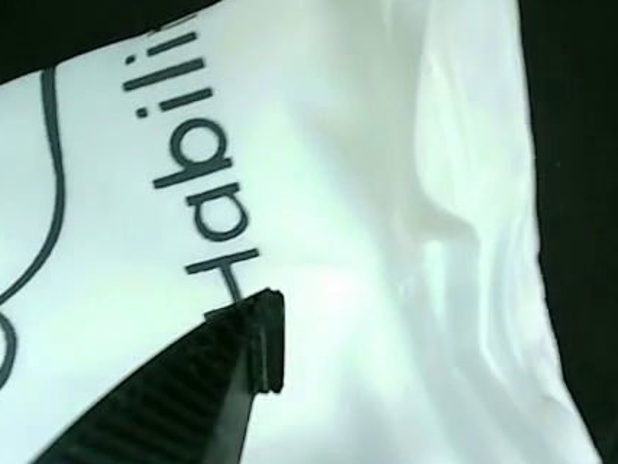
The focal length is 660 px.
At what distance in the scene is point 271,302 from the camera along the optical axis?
0.129 m

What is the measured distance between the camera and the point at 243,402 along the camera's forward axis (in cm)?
11.5

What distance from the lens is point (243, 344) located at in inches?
4.56

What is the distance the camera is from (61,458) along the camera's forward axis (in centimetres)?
8.8

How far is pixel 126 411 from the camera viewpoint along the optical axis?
97mm

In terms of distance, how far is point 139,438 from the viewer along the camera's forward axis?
0.092 meters

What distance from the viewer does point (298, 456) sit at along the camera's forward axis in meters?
0.199

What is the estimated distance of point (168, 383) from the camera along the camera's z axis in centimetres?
10.3

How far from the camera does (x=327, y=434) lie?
0.197 m
